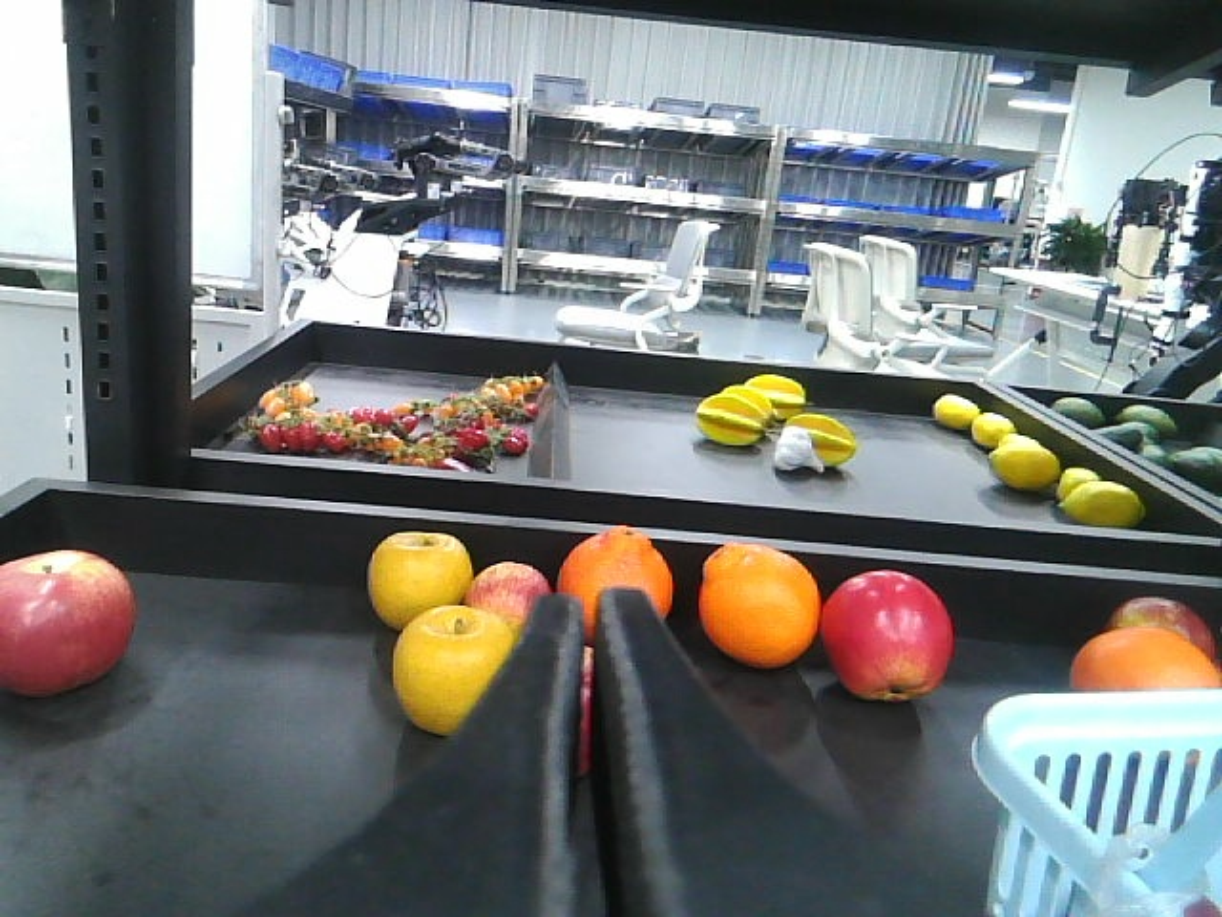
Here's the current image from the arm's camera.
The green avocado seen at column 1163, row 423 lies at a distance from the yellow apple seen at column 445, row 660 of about 1346 mm.
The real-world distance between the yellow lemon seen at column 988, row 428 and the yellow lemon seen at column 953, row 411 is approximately 99 mm.
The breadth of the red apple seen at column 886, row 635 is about 89 mm.
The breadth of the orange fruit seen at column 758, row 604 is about 87 mm.
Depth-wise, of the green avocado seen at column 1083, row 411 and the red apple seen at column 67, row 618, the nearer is the red apple.
